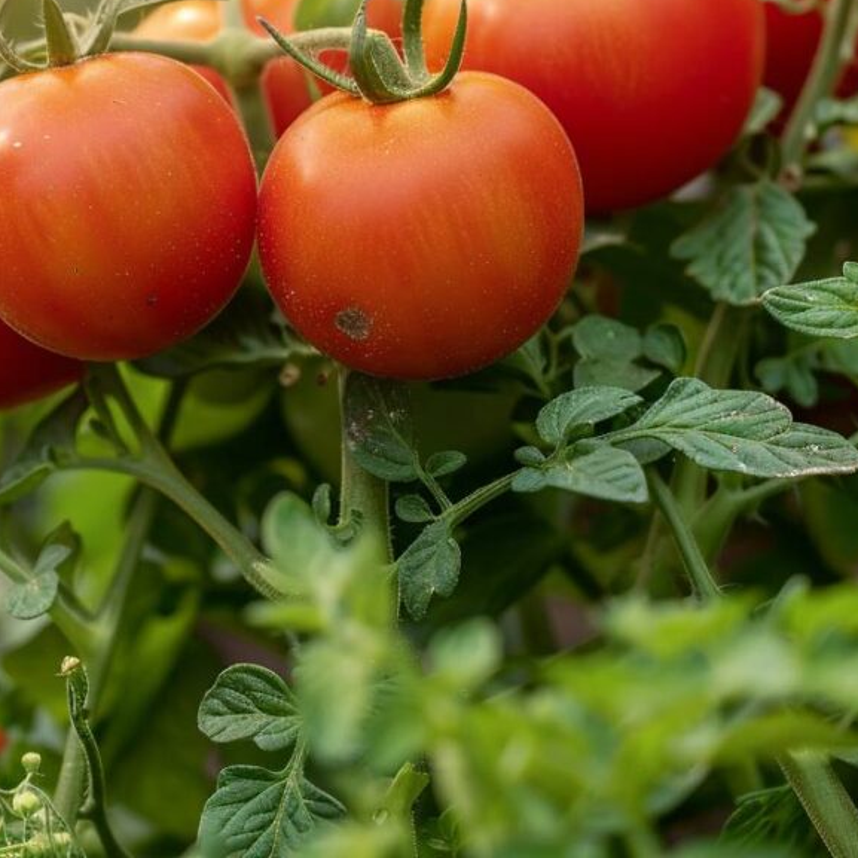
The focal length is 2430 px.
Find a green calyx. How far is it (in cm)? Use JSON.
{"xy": [384, 55], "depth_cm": 48.7}
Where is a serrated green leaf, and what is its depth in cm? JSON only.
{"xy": [741, 434], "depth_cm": 47.5}
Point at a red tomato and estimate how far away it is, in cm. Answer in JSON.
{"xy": [616, 42], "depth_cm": 52.1}
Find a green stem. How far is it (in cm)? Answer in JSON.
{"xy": [829, 52], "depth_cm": 56.5}
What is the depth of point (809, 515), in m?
0.607
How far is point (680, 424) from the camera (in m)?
0.482
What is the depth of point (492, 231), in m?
0.481
